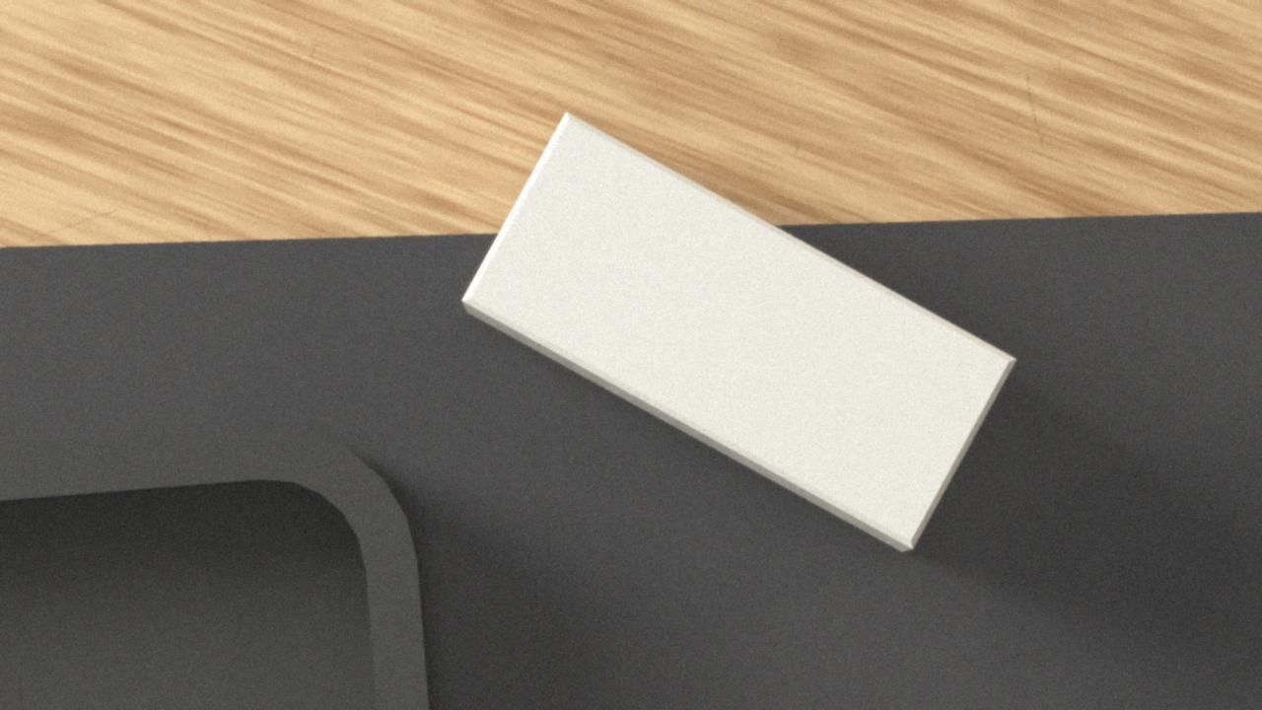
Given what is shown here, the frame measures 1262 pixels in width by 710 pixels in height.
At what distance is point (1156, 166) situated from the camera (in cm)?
78.6

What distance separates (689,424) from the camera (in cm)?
75.3

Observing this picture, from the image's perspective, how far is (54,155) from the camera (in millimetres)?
786

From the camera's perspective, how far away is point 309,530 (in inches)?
30.63

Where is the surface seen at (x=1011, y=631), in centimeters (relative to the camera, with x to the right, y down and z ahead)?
(5.3, 3.9, 78.1)

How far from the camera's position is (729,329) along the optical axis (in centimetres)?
75.3

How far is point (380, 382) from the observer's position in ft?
2.566

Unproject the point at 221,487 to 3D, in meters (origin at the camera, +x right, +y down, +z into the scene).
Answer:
(-0.057, 0.018, 0.778)

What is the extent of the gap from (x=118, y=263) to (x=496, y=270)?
0.201 feet

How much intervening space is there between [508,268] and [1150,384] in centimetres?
9.5

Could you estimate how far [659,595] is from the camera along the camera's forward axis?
78.1 centimetres

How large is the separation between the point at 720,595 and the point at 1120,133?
0.086 meters

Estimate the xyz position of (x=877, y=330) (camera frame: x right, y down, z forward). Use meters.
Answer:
(0.033, -0.003, 0.753)

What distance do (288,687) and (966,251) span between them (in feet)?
0.369

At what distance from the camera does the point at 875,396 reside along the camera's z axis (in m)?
0.752

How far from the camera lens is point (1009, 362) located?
29.63 inches

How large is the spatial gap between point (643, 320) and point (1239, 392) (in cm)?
8.9
